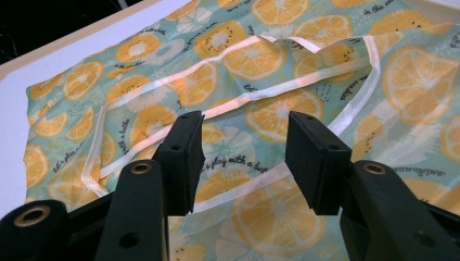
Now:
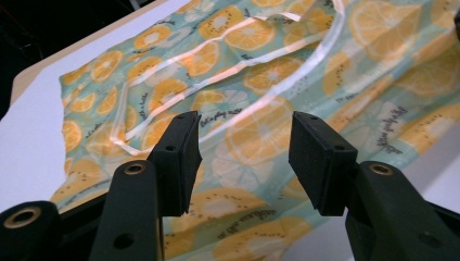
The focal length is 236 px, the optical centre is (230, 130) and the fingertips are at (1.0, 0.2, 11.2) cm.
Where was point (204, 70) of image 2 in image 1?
[198, 99]
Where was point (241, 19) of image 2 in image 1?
[244, 37]
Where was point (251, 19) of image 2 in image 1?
[255, 37]
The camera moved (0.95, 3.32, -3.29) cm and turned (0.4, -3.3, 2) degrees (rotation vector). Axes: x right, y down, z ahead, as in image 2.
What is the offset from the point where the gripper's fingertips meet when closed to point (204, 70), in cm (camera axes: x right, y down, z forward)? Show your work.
In image 1: (198, 99)
Lens distortion: small
Without the rotation = (198, 99) rotated by (-0.4, 3.3, -2) degrees = (211, 102)
Parallax in y = 102 - 70 = 32 px
Pixels from centre = 102 - 130 = -28 px
Depth = (focal length * move down - pixels from centre * move ahead) / parallax = (236 * 3.32 - (-28) * (-3.29)) / 32 = (783.52 - 92.12) / 32 = 691.4 / 32 = 21.6 cm
Right of the camera = (x - centre x) * depth / focal length = (204 - 230) * 21.6 / 236 = -2.4 cm
Down from the camera = (y - centre y) * depth / focal length = (70 - 130) * 21.6 / 236 = -5.5 cm
Offset = (right, down, depth) - fingertips = (-2.4, -5.5, 21.6) - (1.0, 0.2, 11.2) = (-3.4, -5.7, 10.4) cm
Is that point where the fingertips would close? no
